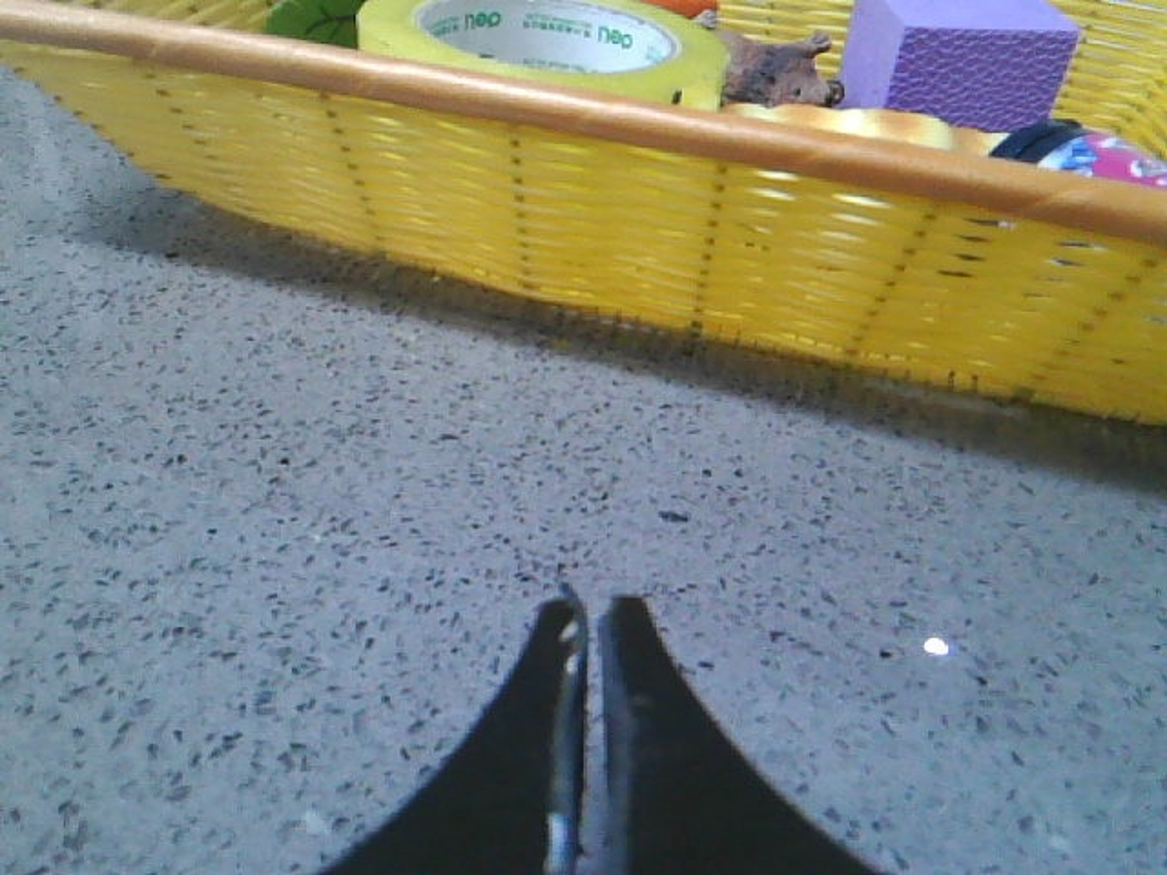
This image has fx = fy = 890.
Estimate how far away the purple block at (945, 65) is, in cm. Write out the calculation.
Actual size ≈ 8.0 cm
Opposite edges: (843, 65), (1069, 65)
Apparent size = 1069 − 843 = 226 px
Depth = focal length × actual size / apparent size = 890 × 8.0 / 226 = 31.5 cm
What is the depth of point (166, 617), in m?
0.157
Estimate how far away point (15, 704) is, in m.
0.141
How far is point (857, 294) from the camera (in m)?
0.201
